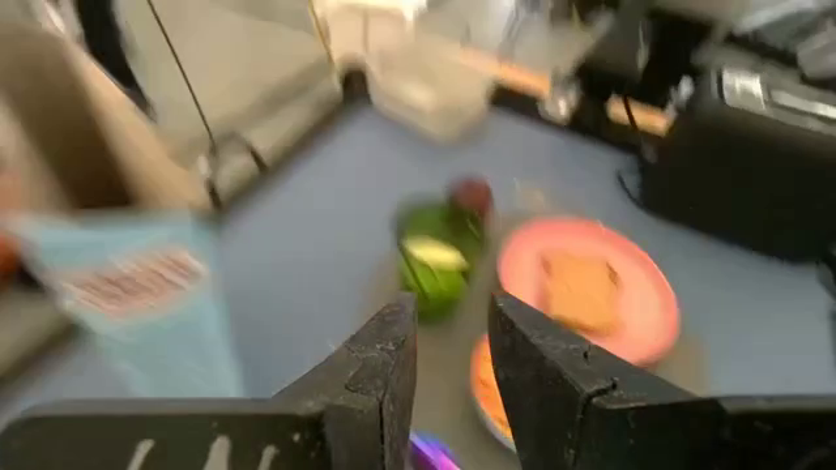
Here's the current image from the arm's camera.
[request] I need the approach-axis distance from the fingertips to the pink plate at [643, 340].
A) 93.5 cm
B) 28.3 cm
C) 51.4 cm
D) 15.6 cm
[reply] B)
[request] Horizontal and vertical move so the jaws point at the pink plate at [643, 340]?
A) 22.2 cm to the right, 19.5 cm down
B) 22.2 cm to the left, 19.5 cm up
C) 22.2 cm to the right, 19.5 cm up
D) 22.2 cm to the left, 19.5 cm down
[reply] A)
